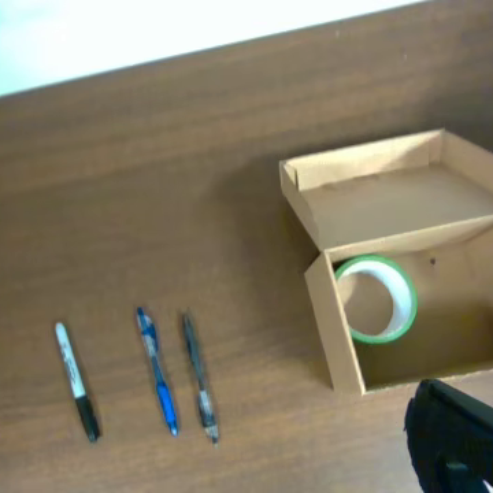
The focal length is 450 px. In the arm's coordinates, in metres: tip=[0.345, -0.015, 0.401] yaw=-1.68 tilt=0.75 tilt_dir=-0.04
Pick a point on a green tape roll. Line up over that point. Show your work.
Green tape roll: at (373, 266)
Where the gripper would land: (224, 387)
Offset right in the picture ≈ 0.160 m
Offset up in the picture ≈ 0.125 m
Picture right, in the arm's axes = (cos(yaw), sin(yaw)) = (cos(-1.68), sin(-1.68)) = (-0.109, -0.994)
Picture up, in the arm's axes = (-sin(yaw), cos(yaw)) = (0.994, -0.109)
Move = offset right * picture right + offset up * picture up = 0.160 * (-0.109, -0.994) + 0.125 * (0.994, -0.109) = (0.107, -0.173) m
New position = tip + move = (0.345, -0.015) + (0.107, -0.173) = (0.452, -0.188) m
Distance to move = sqrt(0.107^2 + (-0.173)^2) = 0.203 m
Lined up to begin with (within 0.02 m)? 0.203 >= 0.02, so no
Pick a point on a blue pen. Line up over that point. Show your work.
Blue pen: at (145, 322)
Where the gripper would land: (224, 387)
Offset right in the picture ≈ -0.089 m
Offset up in the picture ≈ 0.071 m
Picture right, in the arm's axes = (cos(yaw), sin(yaw)) = (cos(-1.68), sin(-1.68)) = (-0.109, -0.994)
Picture up, in the arm's axes = (-sin(yaw), cos(yaw)) = (0.994, -0.109)
Move = offset right * picture right + offset up * picture up = -0.089 * (-0.109, -0.994) + 0.071 * (0.994, -0.109) = (0.080, 0.081) m
New position = tip + move = (0.345, -0.015) + (0.080, 0.081) = (0.425, 0.066) m
Distance to move = sqrt(0.080^2 + 0.081^2) = 0.114 m
Lined up to begin with (within 0.02 m)? 0.114 >= 0.02, so no
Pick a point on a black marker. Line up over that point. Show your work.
Black marker: at (84, 406)
Where the gripper would land: (224, 387)
Offset right in the picture ≈ -0.155 m
Offset up in the picture ≈ -0.021 m
Picture right, in the arm's axes = (cos(yaw), sin(yaw)) = (cos(-1.68), sin(-1.68)) = (-0.109, -0.994)
Picture up, in the arm's axes = (-sin(yaw), cos(yaw)) = (0.994, -0.109)
Move = offset right * picture right + offset up * picture up = -0.155 * (-0.109, -0.994) + (-0.021) * (0.994, -0.109) = (-0.004, 0.156) m
New position = tip + move = (0.345, -0.015) + (-0.004, 0.156) = (0.341, 0.141) m
Distance to move = sqrt((-0.004)^2 + 0.156^2) = 0.156 m
Lined up to begin with (within 0.02 m)? 0.156 >= 0.02, so no
